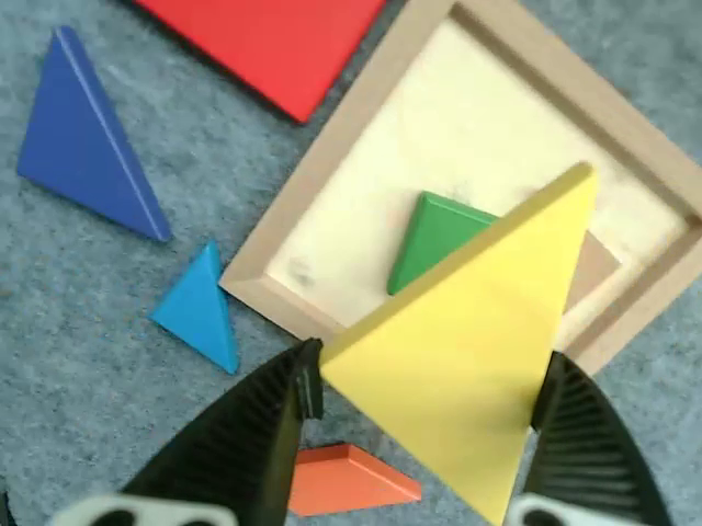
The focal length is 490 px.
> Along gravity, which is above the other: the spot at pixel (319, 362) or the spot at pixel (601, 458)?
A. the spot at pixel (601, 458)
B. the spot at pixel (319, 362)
A.
